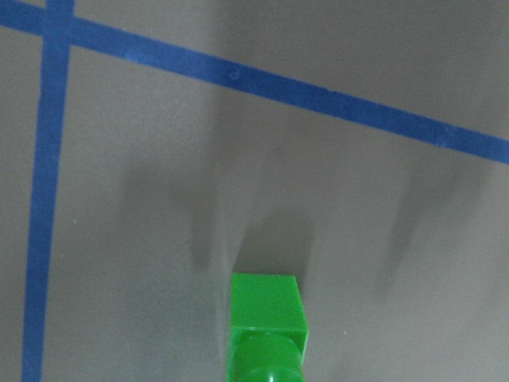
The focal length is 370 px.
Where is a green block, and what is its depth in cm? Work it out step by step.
Position in the image: (267, 331)
Edges: (231, 327), (307, 330)
Apparent size = √((307 − 231)² + (330 − 327)²) = 76 px
Actual size ≈ 3.0 cm
Distance from the camera = focal length × actual size ÷ apparent size = 370 × 3.0 ÷ 76 = 14.6 cm
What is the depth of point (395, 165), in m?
0.162
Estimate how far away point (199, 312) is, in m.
0.184
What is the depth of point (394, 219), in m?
0.172
